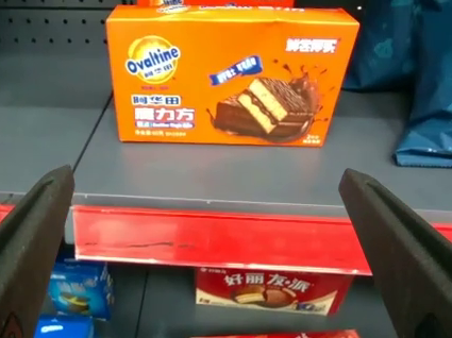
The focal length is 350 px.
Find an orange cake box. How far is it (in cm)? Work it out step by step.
Location: (227, 71)
Edge pixels: (112, 72), (342, 77)
Size in the image = √((342 - 112)² + (77 - 72)²) = 230 px
Physical size ≈ 18.1 cm
Depth = focal length × physical size / size in the image = 350 × 18.1 / 230 = 27.5 cm
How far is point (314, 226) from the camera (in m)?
0.239
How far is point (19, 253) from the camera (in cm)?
8.5
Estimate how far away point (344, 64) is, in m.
0.271
